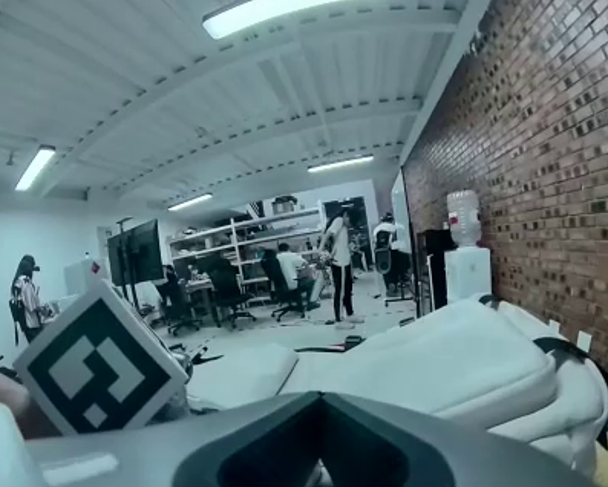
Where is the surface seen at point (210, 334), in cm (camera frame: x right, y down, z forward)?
(-145.6, 135.5, 326.2)

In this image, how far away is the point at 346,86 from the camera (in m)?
2.57

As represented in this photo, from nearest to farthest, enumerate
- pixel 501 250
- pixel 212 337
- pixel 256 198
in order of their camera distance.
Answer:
pixel 501 250 → pixel 212 337 → pixel 256 198

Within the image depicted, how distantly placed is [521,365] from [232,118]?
3.51 metres

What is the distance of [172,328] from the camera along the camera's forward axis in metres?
3.64

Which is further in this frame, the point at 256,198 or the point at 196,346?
the point at 256,198

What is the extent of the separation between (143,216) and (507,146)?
5.61 metres

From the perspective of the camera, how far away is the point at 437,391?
0.13 m

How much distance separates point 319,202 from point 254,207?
1402 mm

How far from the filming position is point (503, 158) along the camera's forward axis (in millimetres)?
1268

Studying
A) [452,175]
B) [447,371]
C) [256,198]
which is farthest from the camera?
[256,198]

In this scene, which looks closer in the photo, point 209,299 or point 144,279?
point 144,279

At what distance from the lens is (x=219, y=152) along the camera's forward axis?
347.6 cm

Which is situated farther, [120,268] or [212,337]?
[212,337]

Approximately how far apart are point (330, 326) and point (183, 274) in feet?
11.18

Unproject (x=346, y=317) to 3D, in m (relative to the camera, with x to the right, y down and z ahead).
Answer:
(0.586, 1.014, 3.017)

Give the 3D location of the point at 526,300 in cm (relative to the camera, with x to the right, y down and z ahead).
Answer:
(149.3, 33.5, 113.0)

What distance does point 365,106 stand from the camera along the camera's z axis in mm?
2982

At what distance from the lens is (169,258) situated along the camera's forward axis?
4.65 meters

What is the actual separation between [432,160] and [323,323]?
261.4cm

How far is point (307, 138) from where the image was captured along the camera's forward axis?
12.320 ft

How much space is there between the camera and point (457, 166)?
202.4 cm

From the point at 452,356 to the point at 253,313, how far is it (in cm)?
430.9
